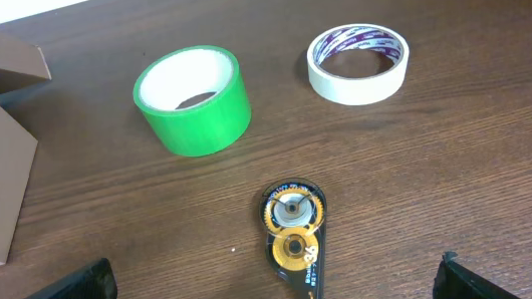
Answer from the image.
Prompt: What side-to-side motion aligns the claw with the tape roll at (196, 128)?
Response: Left 6.3 cm.

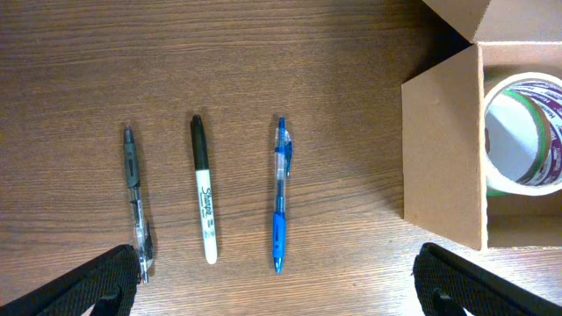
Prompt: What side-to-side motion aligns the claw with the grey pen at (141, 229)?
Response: Left 12.7 cm.

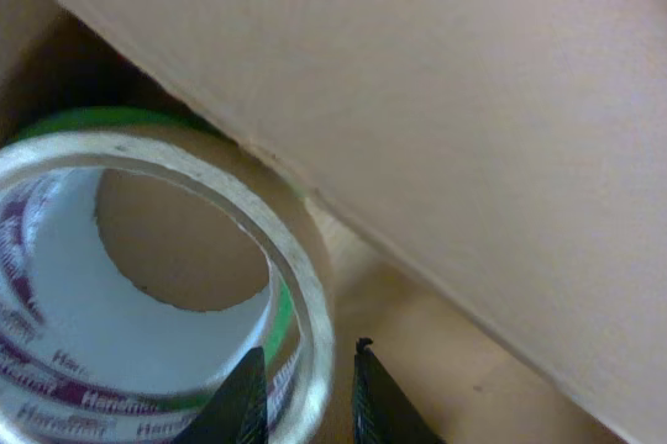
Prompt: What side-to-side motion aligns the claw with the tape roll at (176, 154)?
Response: Left 2.4 cm.

